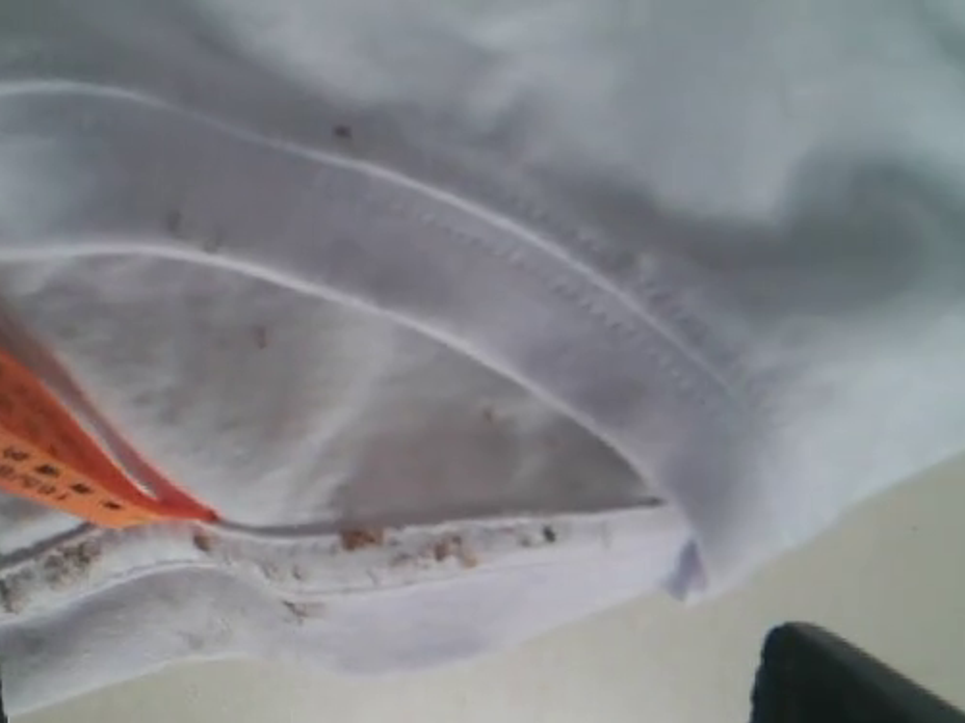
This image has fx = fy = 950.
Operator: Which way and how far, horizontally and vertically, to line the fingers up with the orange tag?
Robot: left by 4.3 centimetres; up by 2.8 centimetres
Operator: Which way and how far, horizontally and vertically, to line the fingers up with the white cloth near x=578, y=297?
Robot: right by 2.7 centimetres; up by 4.4 centimetres
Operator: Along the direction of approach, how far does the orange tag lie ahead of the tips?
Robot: 0.9 centimetres
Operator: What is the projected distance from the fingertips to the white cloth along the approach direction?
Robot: 2.0 centimetres
